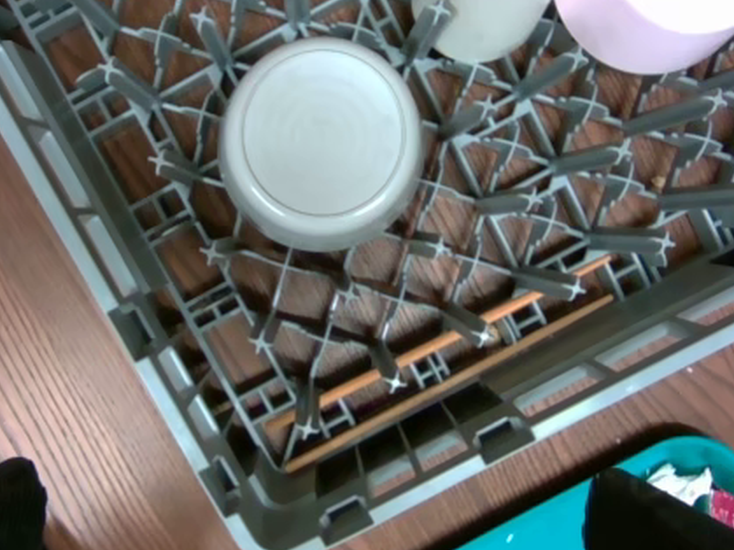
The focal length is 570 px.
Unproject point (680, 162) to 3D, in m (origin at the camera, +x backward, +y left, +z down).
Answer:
(-0.386, -0.201, -0.073)

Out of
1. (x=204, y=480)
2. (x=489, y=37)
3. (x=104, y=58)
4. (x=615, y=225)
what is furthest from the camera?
(x=615, y=225)

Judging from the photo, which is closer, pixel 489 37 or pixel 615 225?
pixel 489 37

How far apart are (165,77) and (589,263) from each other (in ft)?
0.972

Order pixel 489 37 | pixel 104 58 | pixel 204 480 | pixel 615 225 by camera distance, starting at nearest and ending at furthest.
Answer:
pixel 204 480, pixel 489 37, pixel 104 58, pixel 615 225

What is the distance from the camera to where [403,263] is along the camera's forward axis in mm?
377

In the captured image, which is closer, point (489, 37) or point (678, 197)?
point (489, 37)

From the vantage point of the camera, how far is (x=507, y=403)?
1.100 ft

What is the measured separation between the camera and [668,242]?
0.334 meters

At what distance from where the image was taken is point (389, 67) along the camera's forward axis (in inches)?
11.23

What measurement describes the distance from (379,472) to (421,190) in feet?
0.580

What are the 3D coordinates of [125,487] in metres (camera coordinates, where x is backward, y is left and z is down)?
(-0.386, 0.171, 0.151)

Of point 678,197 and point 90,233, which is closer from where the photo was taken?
point 90,233

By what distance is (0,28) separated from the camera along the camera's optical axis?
320 millimetres

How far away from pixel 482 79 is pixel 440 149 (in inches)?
1.91

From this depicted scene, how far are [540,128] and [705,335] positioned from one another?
0.510 feet

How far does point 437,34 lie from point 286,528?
0.289 m

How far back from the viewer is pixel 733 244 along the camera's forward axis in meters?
0.391

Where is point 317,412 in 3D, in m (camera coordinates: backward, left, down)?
(-0.366, 0.032, 0.089)

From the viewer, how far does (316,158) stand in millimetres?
283

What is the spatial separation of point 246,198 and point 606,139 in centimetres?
24.4

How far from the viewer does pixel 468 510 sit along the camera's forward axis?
1.343 ft

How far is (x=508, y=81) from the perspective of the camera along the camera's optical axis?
368mm
